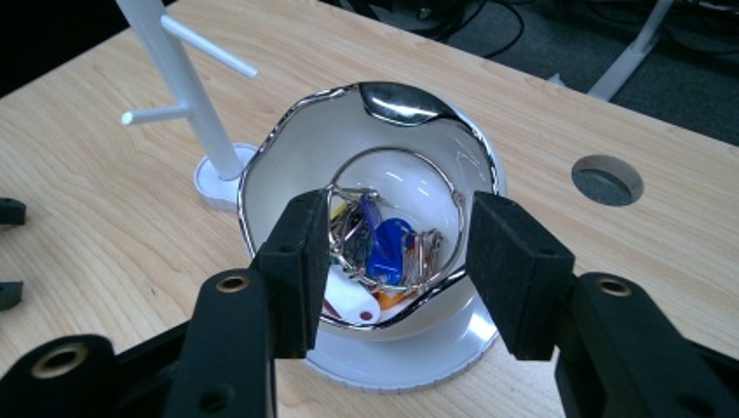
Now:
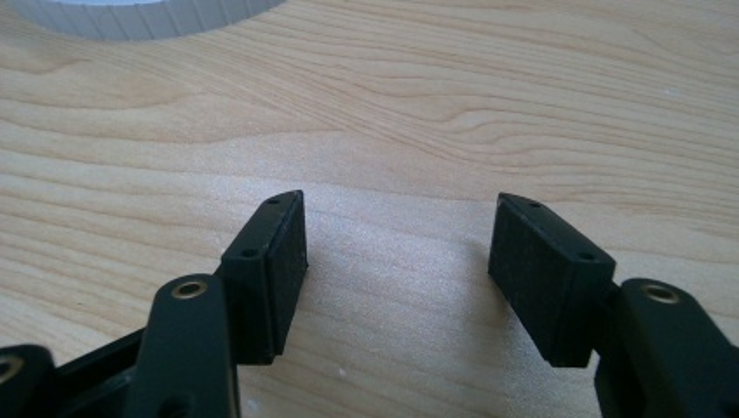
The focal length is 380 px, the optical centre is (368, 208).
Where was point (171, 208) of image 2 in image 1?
out of view
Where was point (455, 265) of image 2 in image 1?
out of view
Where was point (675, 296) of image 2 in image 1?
on the gripper
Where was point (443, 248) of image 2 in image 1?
out of view
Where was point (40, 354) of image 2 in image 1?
on the gripper
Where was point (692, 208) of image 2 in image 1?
out of view
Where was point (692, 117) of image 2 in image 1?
out of view
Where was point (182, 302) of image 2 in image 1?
on the gripper
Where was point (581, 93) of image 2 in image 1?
out of view
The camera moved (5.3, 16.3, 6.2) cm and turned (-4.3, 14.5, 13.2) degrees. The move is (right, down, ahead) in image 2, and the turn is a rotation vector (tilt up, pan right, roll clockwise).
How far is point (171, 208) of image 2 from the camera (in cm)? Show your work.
Same point in image 1: out of view, so can't triangulate
Depth ≈ 11.7 cm
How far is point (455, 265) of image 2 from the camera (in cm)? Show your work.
Same point in image 1: out of view, so can't triangulate
Depth ≈ 10.9 cm
